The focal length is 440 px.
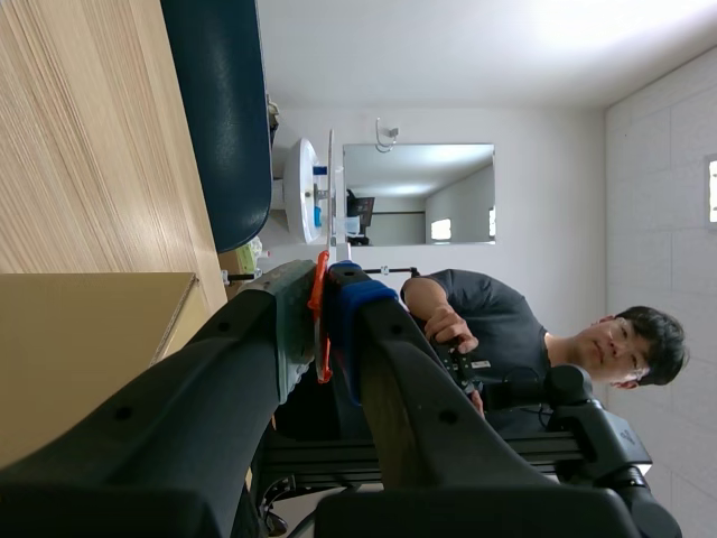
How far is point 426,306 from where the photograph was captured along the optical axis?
0.972m

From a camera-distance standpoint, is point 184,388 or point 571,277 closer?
point 184,388

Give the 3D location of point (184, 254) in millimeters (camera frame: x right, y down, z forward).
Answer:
(-192, -12, 465)

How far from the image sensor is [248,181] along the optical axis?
0.599m

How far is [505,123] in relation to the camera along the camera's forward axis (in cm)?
270.5

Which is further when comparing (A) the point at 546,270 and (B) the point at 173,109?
(A) the point at 546,270

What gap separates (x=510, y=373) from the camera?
107.1cm

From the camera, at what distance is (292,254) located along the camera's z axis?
8.723 feet

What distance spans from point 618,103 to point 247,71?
2673 mm

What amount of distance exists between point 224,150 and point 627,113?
2.637 m

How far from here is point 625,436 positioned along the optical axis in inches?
33.95

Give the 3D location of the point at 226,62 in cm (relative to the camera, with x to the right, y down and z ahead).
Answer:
(-16.3, -24.1, 51.3)

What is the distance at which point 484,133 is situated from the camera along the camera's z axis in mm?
2714

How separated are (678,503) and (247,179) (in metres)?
2.724

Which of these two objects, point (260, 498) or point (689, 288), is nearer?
point (260, 498)

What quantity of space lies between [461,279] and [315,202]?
1.738 m

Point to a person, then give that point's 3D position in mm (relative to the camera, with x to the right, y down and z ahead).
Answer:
(527, 348), at (409, 206, 1103)

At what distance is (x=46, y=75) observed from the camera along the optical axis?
0.823 ft
